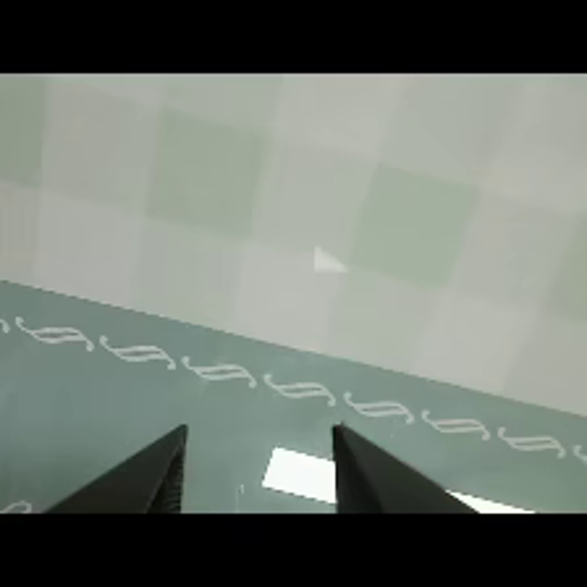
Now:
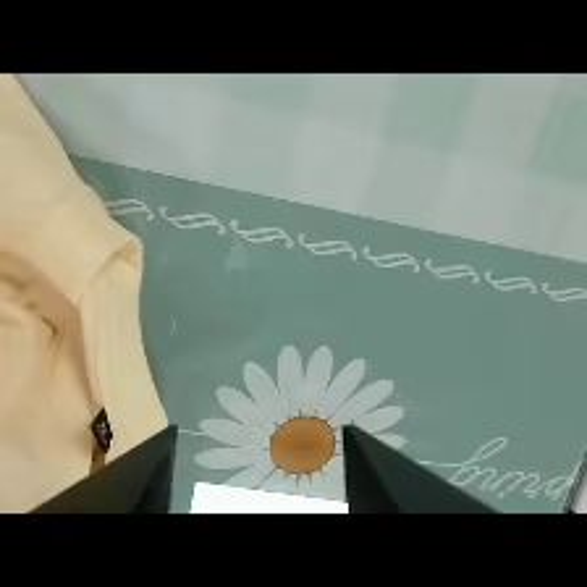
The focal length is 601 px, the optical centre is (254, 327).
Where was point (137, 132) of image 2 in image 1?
[248, 297]
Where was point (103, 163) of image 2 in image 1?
[207, 328]
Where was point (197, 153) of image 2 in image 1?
[315, 322]
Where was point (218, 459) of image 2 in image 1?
out of view
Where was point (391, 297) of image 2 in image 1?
[528, 484]
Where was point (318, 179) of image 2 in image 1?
[456, 356]
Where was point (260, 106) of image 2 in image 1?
[396, 275]
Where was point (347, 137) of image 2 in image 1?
[498, 314]
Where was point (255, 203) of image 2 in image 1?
[377, 376]
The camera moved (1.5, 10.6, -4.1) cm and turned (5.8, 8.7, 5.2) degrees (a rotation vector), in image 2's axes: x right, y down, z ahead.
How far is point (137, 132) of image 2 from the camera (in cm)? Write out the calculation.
Match in image 1: (248, 297)
Lens distortion: small
With the camera's turn undone = (248, 297) rotated by (-5.8, -8.7, -5.2) degrees = (156, 363)
Parallax in y = 363 − 132 = 231 px
Pixels from centre = 363 − 327 = 36 px
Depth = (focal length × move down − pixels from centre × move ahead) / parallax = (601 × 10.6 − 36 × (-4.1)) / 231 = (6370.6 − (-147.6)) / 231 = 6518.2 / 231 = 28.2 cm
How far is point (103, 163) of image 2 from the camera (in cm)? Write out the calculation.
Match in image 1: (207, 328)
Lens distortion: small
With the camera's turn undone = (207, 328) rotated by (-5.8, -8.7, -5.2) degrees = (116, 398)
Parallax in y = 398 − 163 = 235 px
Pixels from centre = 398 − 327 = 71 px
Depth = (focal length × move down − pixels from centre × move ahead) / parallax = (601 × 10.6 − 71 × (-4.1)) / 235 = (6370.6 − (-291.1)) / 235 = 6661.7 / 235 = 28.3 cm
